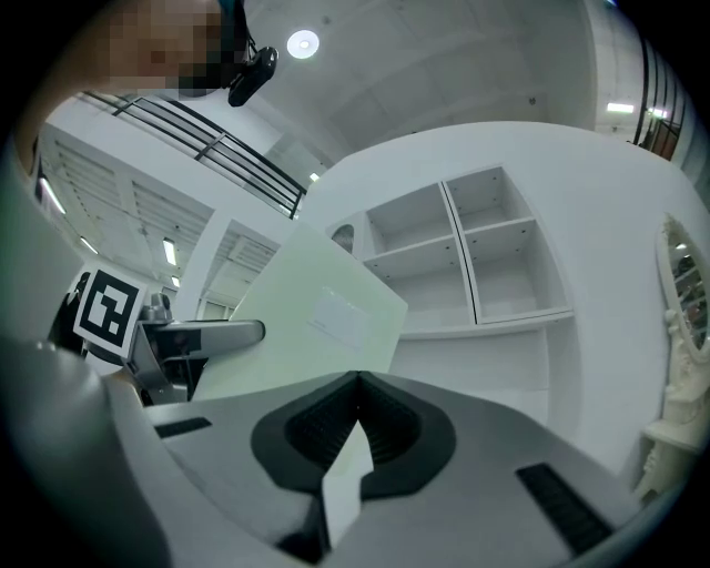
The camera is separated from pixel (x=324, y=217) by 1.66 meters.
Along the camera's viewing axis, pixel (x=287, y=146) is 2.84 meters out.
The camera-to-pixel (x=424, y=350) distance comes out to 0.67 meters.
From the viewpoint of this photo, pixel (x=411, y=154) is 1.24 meters away.
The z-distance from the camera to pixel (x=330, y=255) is 0.23 meters.
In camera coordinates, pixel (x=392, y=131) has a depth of 3.09 meters.
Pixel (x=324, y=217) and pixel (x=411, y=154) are 1.04 meters apart.
